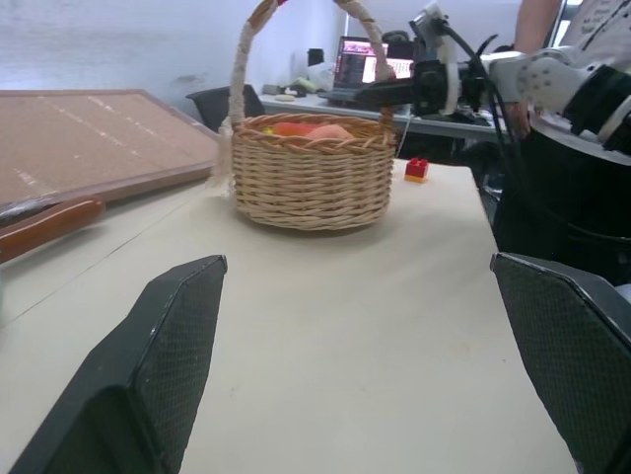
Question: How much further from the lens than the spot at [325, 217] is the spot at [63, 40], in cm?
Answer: 26.7

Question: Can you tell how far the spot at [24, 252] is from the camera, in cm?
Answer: 33.3

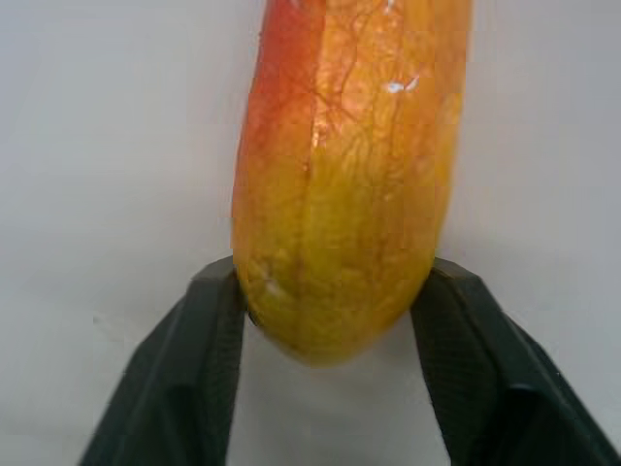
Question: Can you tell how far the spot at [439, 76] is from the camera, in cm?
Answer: 6.5

